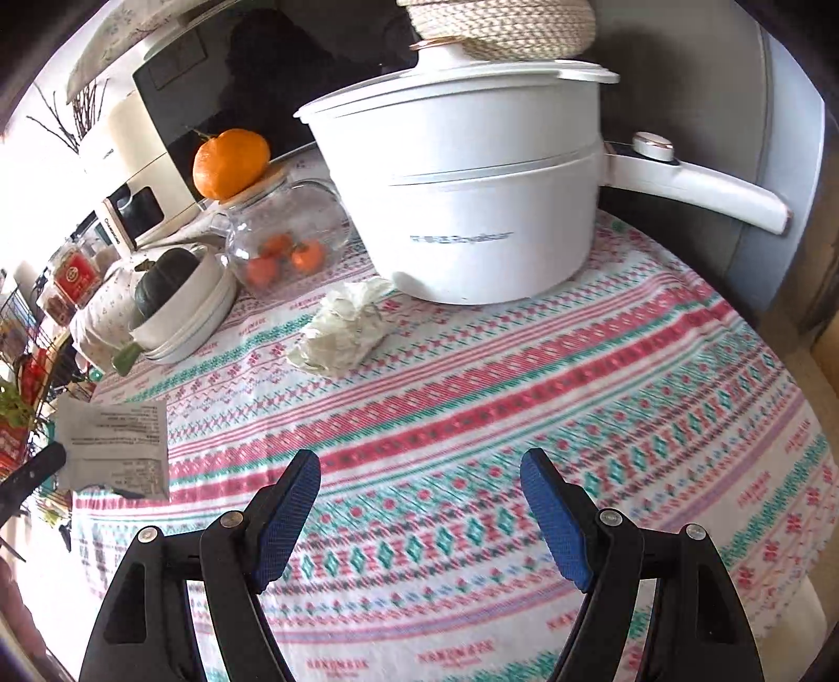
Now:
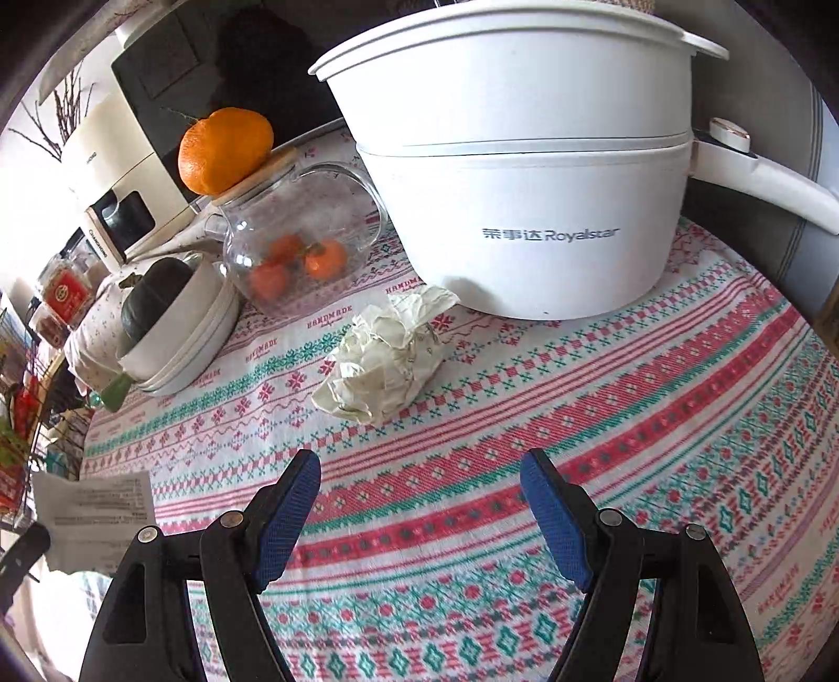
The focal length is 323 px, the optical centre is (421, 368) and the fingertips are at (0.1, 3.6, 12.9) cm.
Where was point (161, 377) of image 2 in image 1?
[166, 347]
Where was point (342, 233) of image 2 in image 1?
[323, 235]
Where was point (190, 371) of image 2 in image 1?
[191, 343]
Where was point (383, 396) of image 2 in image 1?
[336, 354]
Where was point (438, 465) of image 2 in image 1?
[374, 409]
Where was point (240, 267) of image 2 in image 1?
[239, 259]
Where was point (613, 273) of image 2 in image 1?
[524, 268]
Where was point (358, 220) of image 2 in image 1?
[336, 224]
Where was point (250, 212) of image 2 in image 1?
[249, 216]
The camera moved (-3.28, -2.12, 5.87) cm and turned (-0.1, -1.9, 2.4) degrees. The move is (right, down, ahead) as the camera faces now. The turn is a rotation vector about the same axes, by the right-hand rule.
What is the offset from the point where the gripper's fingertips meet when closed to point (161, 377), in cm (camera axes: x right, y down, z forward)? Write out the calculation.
Same point in image 1: (166, 347)
Lens distortion: too large to triangulate
Depth by eye ~ 22.5 cm
Right of the camera ~ -23.8 cm
Down from the camera ~ 0.8 cm
From the fingertips = (right, down, depth) - fingertips = (-23.8, 0.8, 22.5) - (0.1, 3.6, 12.9) = (-23.9, -2.8, 9.6) cm
Between the fingers? no
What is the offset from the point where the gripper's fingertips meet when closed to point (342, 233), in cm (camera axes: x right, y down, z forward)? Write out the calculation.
Same point in image 1: (323, 235)
Lens distortion: too large to triangulate
Depth by eye ~ 25.1 cm
Right of the camera ~ -6.7 cm
Down from the camera ~ -11.4 cm
From the fingertips = (right, down, depth) - fingertips = (-6.7, -11.4, 25.1) - (0.1, 3.6, 12.9) = (-6.8, -15.0, 12.2) cm
Between the fingers? no
